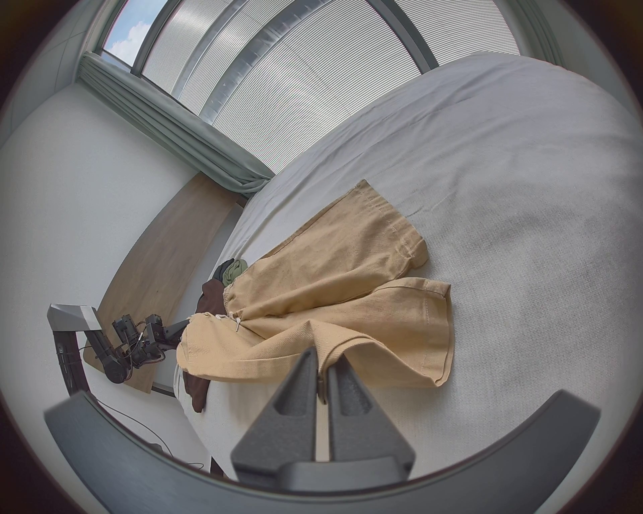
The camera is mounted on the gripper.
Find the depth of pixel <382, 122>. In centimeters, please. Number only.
46.8
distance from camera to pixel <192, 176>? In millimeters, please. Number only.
1076
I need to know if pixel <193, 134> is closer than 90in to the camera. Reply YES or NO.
YES
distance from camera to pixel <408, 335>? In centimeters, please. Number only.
14.0
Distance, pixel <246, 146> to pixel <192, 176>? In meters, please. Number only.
0.486
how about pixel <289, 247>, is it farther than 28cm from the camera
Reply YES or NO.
YES
